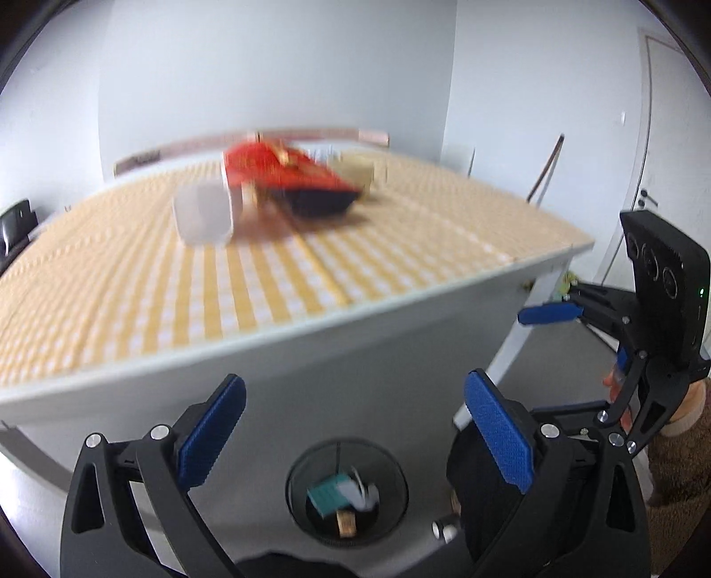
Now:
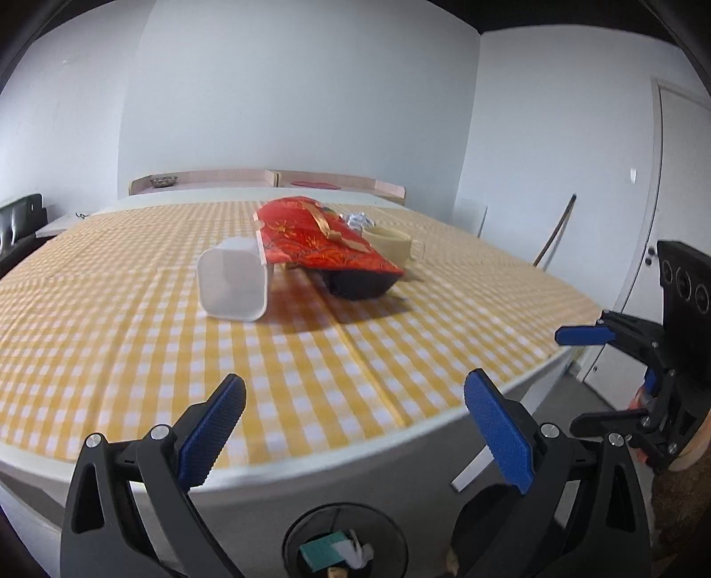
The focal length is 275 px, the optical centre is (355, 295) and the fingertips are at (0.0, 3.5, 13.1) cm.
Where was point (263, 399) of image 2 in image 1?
[223, 293]
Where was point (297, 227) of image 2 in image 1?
[258, 161]
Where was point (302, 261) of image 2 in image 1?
[260, 182]
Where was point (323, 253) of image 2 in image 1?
[280, 177]
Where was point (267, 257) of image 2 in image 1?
[229, 184]
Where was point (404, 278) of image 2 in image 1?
[370, 202]
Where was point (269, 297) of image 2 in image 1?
[238, 221]
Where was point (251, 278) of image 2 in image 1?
[220, 207]
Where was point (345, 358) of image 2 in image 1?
[300, 260]
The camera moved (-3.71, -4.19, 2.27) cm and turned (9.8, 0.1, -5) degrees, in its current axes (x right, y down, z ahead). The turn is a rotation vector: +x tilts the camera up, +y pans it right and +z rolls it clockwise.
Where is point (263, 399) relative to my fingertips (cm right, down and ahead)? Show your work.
Same point in image 1: (223, 293)
Lens distortion: too large to triangulate
Estimated depth ≈ 15.2 cm
Right of the camera ≈ -5.6 cm
Down from the camera ≈ 6.4 cm
From the fingertips = (right, down, depth) - fingertips = (-5.6, 6.4, 15.2) - (0.0, 3.5, 13.1) = (-5.6, 2.9, 2.1) cm
Is that point where the fingertips would close? no
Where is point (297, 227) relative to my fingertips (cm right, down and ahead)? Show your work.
Same point in image 1: (258, 161)
Lens distortion: too large to triangulate
Estimated depth ≈ 24.6 cm
Right of the camera ≈ -5.3 cm
Down from the camera ≈ -6.3 cm
From the fingertips = (right, down, depth) - fingertips = (-5.3, -6.3, 24.6) - (0.0, 3.5, 13.1) = (-5.3, -9.8, 11.5) cm
Is that point where the fingertips would close? no
